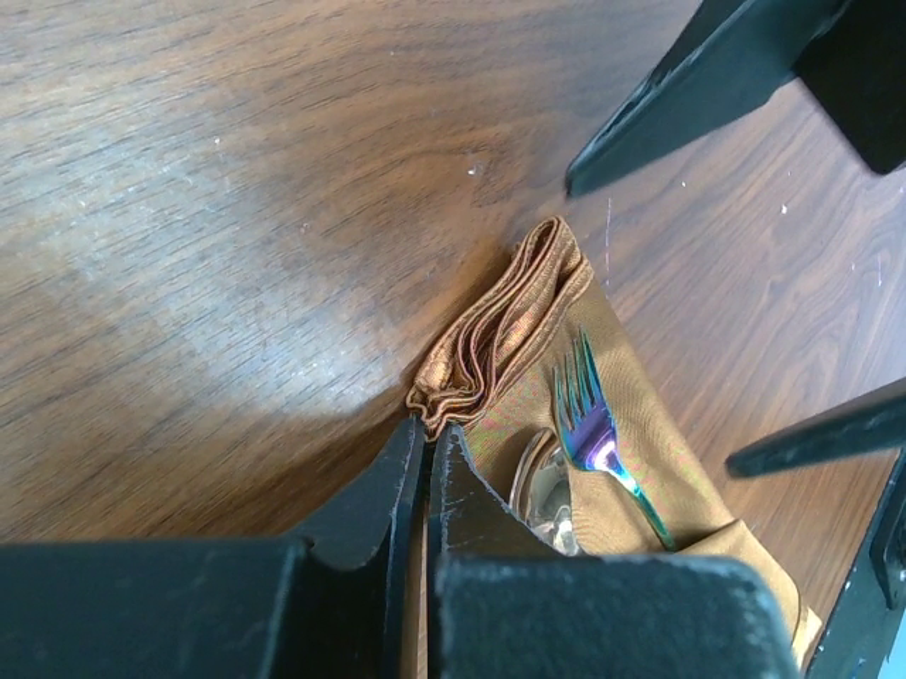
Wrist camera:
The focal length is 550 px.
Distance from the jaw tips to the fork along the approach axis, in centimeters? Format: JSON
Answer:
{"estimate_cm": 2.2}
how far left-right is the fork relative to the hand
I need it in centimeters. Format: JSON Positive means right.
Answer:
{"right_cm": 5.0}
